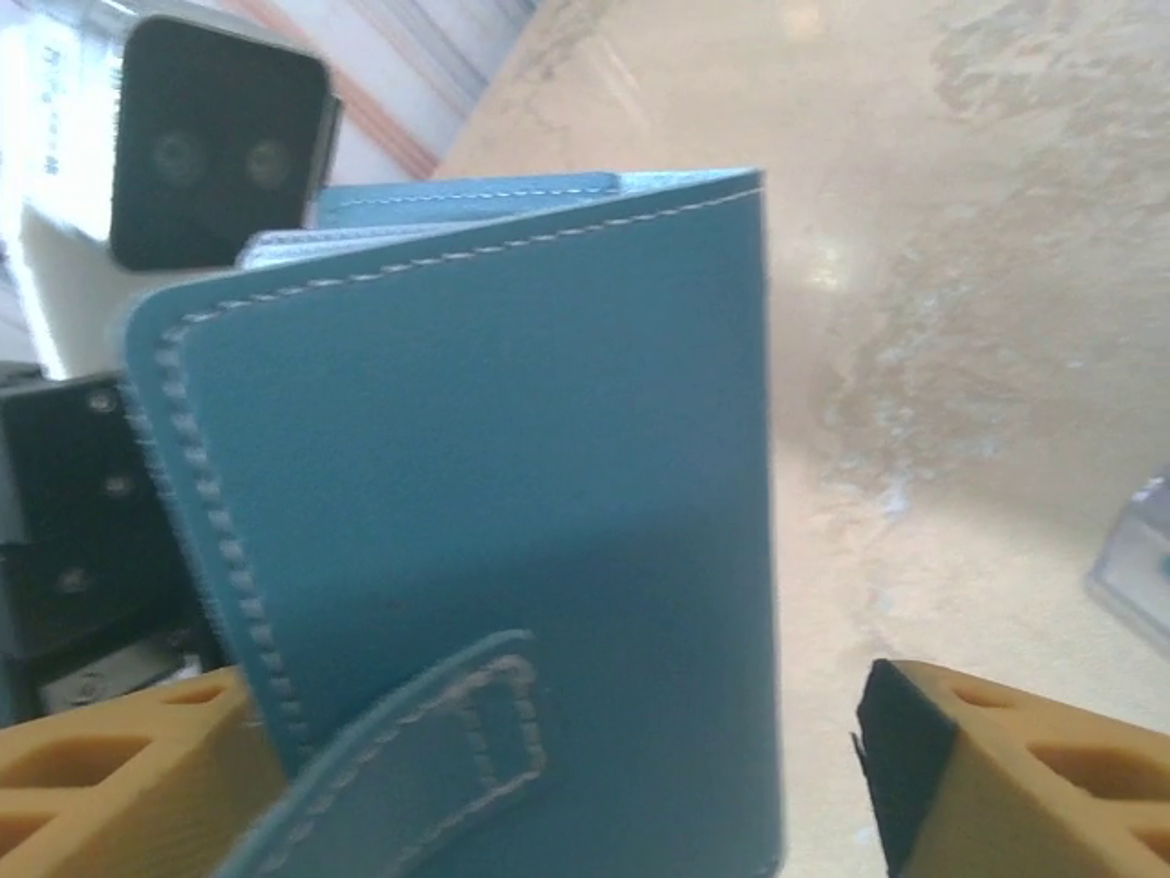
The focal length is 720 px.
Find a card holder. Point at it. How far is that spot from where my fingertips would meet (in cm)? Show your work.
Where the fingertips would meet: pixel (585, 694), depth: about 9.4 cm
Card holder: pixel (441, 452), depth: about 6.8 cm
Ahead = object depth - fingertip depth = 6.8 - 9.4 = -2.6 cm
Right of the fingertips: about -1.4 cm
Down from the fingertips: about -3.2 cm
Straight-line distance = sqrt(ahead^2 + right^2 + down^2) = sqrt((-2.6)^2 + (-1.4)^2 + (-3.2)^2) = 4.4 cm
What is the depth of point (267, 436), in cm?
6.1
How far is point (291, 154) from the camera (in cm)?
13.2
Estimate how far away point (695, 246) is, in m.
0.074
